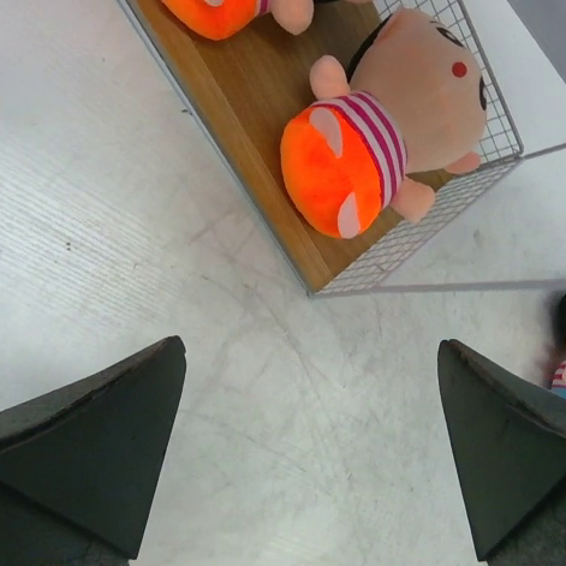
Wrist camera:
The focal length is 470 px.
To bring the peach-skinned stuffed toy at (407, 114) to the middle of the view, should the image content be dragged left or right?
a) right
b) left
Answer: b) left
Which one, the orange-bottomed toy at (213, 18) or the peach-skinned stuffed toy at (407, 114), is not the rightmost of the two?
a) the peach-skinned stuffed toy
b) the orange-bottomed toy
Answer: b) the orange-bottomed toy
Which side of the photo, bottom or top, should a crop start from so that the orange-bottomed toy at (213, 18) disappears before the peach-skinned stuffed toy at (407, 114)?
a) bottom
b) top
Answer: b) top
Sorting by position in the frame with the highest in the image listed first, which of the orange-bottomed toy at (213, 18) or the peach-skinned stuffed toy at (407, 114) comes first?
a) the peach-skinned stuffed toy
b) the orange-bottomed toy
Answer: b) the orange-bottomed toy
